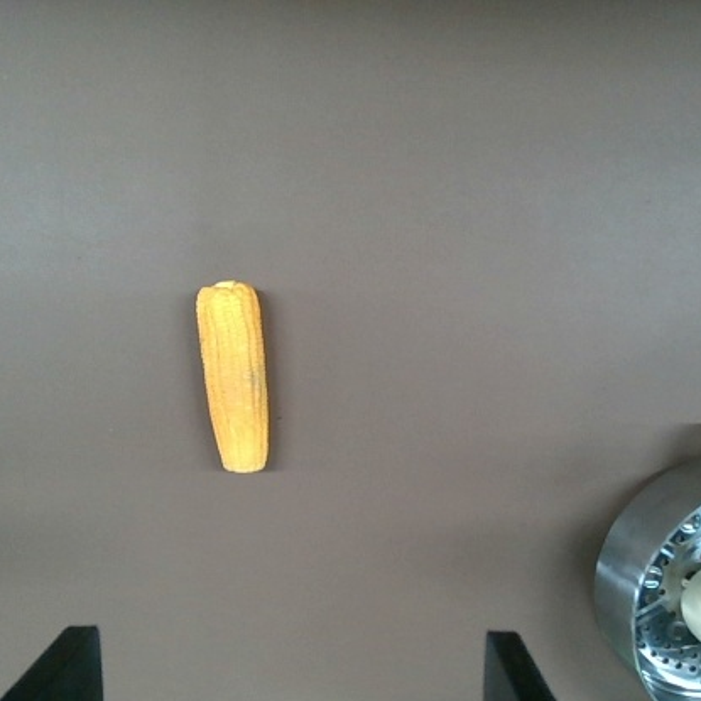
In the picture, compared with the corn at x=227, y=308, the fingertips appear lower.
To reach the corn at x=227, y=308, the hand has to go left.
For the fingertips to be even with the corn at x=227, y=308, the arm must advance 356 mm.
